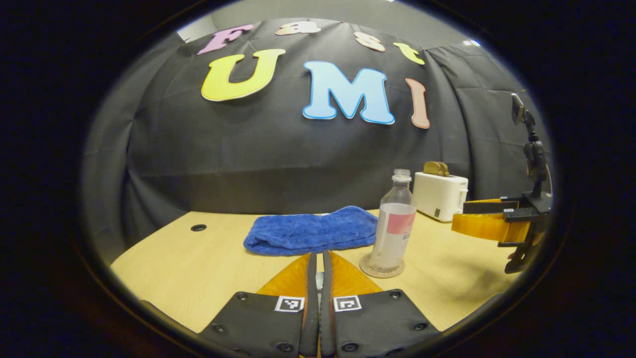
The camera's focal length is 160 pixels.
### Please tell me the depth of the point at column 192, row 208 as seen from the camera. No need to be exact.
0.52m.

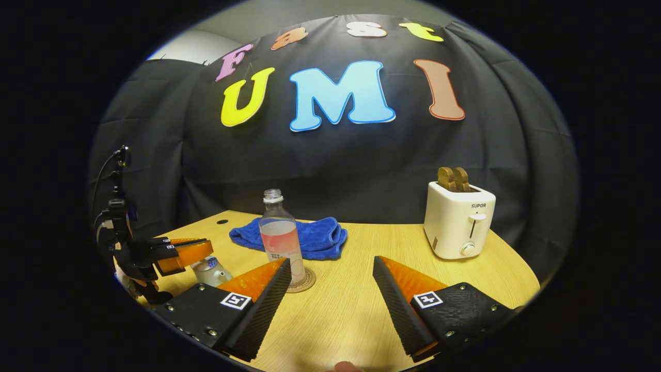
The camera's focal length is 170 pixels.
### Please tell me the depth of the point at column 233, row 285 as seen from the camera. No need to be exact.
0.08m.

